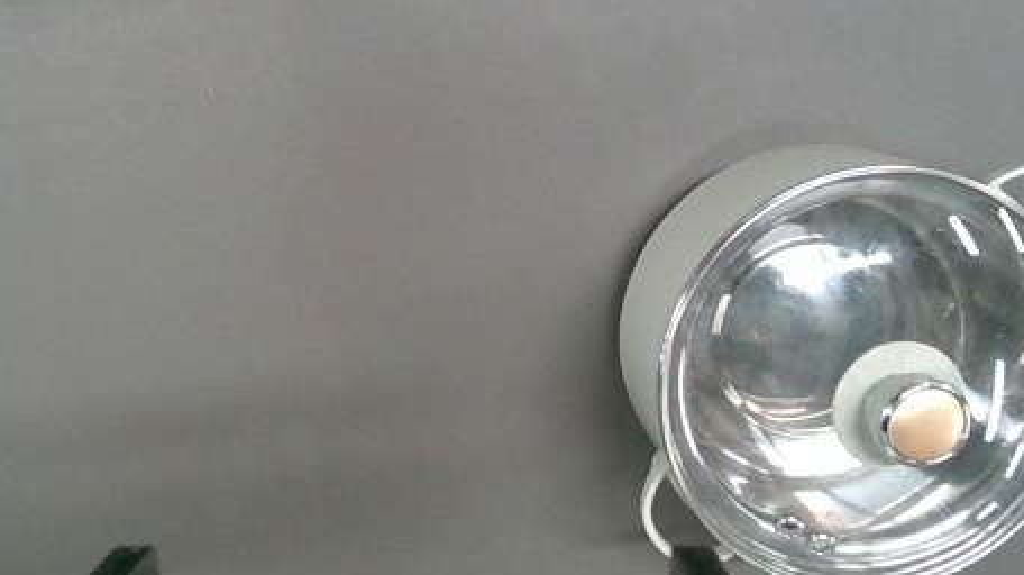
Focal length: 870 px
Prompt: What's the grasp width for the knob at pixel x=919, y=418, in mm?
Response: Maybe 38 mm.

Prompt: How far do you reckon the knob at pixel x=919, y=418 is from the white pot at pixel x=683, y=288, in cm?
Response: My estimate is 13.1 cm.

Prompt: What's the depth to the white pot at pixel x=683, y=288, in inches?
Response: Looks like 18.6 in.

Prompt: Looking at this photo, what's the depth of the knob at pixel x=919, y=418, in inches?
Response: Depth: 16.6 in.

